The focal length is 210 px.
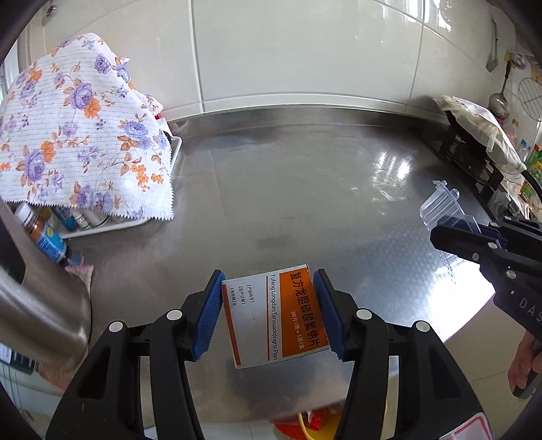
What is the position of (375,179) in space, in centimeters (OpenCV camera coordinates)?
(18.6, -7.5, 32.6)

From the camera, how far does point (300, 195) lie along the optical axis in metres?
0.296

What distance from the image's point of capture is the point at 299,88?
1.317ft

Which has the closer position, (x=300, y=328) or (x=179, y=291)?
(x=300, y=328)

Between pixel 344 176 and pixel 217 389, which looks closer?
pixel 217 389

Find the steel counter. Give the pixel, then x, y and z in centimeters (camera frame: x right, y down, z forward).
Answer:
(305, 190), at (5.4, -4.8, 30.3)

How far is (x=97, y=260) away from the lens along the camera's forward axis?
0.723 ft

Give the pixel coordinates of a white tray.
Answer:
[174,156]

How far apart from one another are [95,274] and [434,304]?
1.457 feet

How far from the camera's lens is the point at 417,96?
42.6 centimetres

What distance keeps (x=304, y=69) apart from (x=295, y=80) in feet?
0.113

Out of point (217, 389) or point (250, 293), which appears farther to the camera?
point (217, 389)

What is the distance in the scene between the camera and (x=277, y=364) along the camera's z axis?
0.514ft

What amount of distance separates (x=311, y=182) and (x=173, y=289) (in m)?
0.245

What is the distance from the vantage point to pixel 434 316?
16.9 centimetres

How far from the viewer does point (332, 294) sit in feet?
0.294

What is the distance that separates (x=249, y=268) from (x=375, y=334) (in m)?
0.173

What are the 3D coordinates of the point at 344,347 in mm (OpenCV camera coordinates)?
(28, 46, 63)

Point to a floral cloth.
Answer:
[81,129]

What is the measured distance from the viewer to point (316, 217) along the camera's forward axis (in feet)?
0.884
